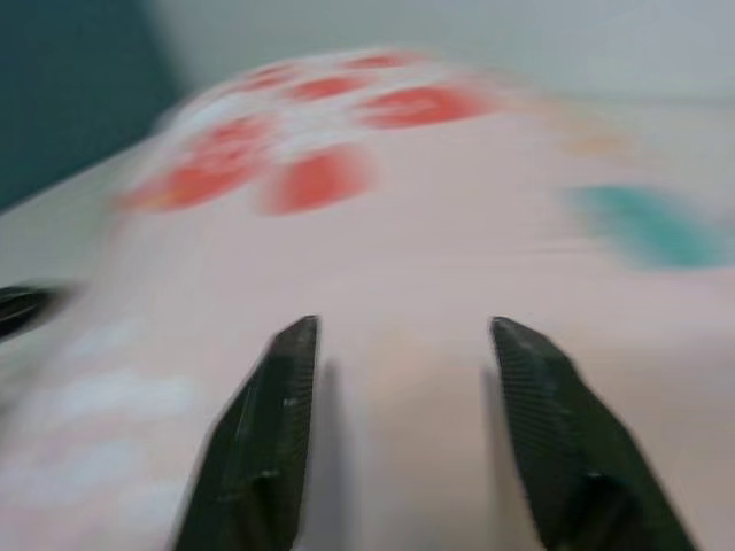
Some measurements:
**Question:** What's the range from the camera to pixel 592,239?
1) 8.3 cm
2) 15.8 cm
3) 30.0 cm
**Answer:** 2

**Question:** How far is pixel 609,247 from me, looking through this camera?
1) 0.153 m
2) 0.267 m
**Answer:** 1

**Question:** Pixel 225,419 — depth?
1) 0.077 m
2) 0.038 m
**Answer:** 1

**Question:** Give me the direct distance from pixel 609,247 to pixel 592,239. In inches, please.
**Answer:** 0.3 in.

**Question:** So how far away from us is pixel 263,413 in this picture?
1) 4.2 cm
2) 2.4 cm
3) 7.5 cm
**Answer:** 3

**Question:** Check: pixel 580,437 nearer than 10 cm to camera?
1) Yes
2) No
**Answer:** 1

